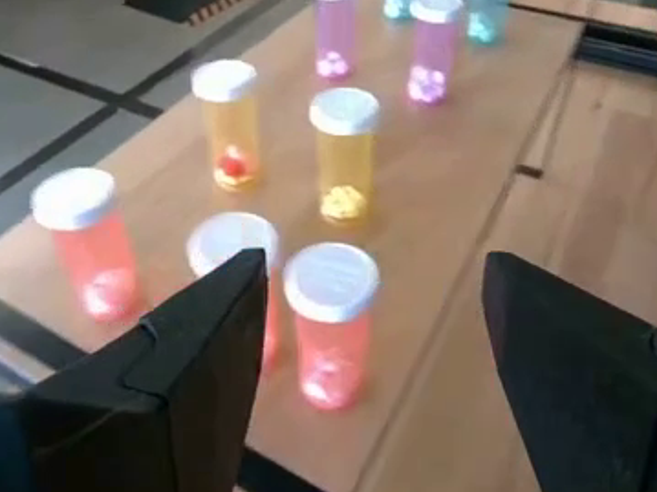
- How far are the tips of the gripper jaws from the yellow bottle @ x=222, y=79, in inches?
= 7.1
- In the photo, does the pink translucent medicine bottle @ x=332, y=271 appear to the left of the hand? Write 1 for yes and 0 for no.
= 1
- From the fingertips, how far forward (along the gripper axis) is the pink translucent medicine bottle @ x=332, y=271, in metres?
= 0.061
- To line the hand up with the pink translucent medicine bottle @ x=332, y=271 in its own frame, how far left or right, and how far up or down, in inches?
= 0.4 to the left / 1.3 down
